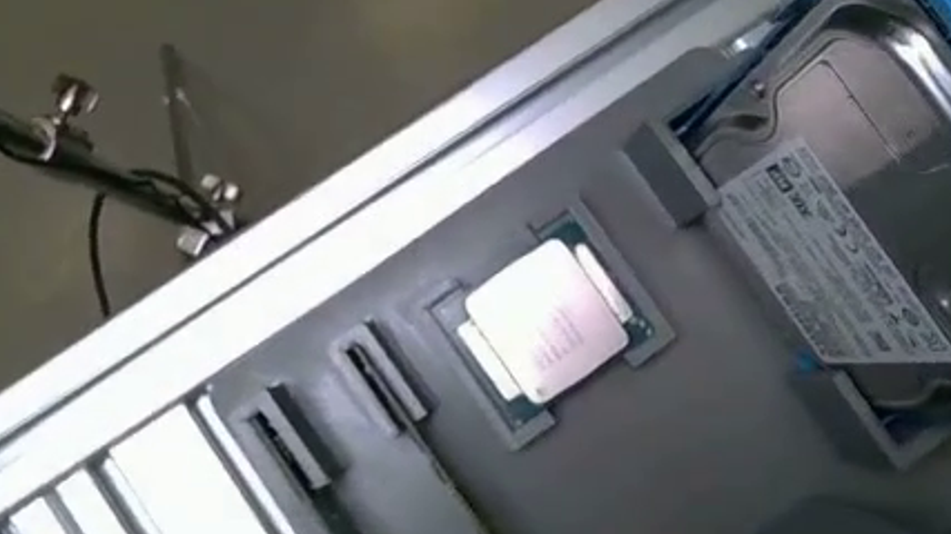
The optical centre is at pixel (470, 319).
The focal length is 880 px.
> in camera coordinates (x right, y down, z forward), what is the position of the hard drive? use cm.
(9.0, -1.8, 18.0)
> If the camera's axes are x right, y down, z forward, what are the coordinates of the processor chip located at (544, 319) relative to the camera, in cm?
(2.3, 0.0, 27.5)
